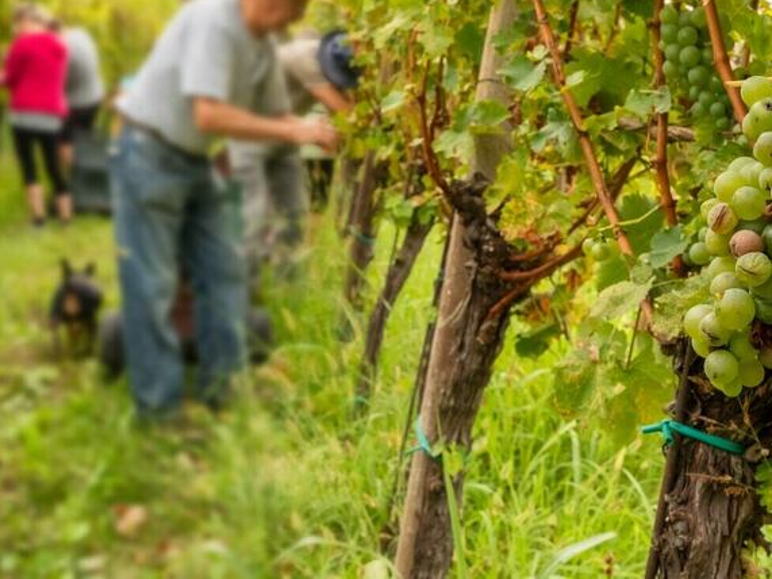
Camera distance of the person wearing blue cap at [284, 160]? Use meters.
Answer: about 4.986 m
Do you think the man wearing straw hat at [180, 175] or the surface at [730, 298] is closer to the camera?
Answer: the surface at [730, 298]
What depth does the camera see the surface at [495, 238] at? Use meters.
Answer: about 2.270 m
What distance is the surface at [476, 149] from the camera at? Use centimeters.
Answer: about 234.6 cm
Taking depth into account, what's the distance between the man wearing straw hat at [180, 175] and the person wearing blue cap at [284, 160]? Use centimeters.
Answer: about 52.7 cm
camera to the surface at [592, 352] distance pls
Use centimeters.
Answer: about 194.5 cm
